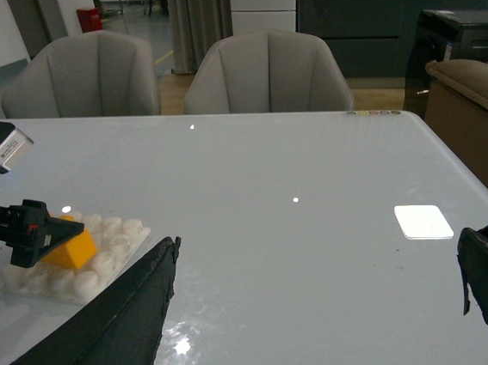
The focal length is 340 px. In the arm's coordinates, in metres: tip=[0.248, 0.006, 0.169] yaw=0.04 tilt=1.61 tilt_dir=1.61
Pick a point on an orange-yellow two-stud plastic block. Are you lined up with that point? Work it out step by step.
Orange-yellow two-stud plastic block: at (71, 255)
Going straight down, the gripper lands: below the image
Offset right in the image ≈ -0.243 m
Offset up in the image ≈ 0.211 m
Image right, in the arm's axes = (cos(yaw), sin(yaw)) = (cos(0.04), sin(0.04)) = (0.999, 0.040)
Image up, in the arm's axes = (-sin(yaw), cos(yaw)) = (-0.040, 0.999)
Move = offset right × image right + offset up × image up = -0.243 × (0.999, 0.040) + 0.211 × (-0.040, 0.999) = (-0.251, 0.201) m
Target = tip + move = (0.248, 0.006) + (-0.251, 0.201) = (-0.003, 0.207) m
Distance to move = √((-0.251)² + 0.201²) = 0.322 m
Lined up (within 0.02 m)? 0.322 ≥ 0.02, so no
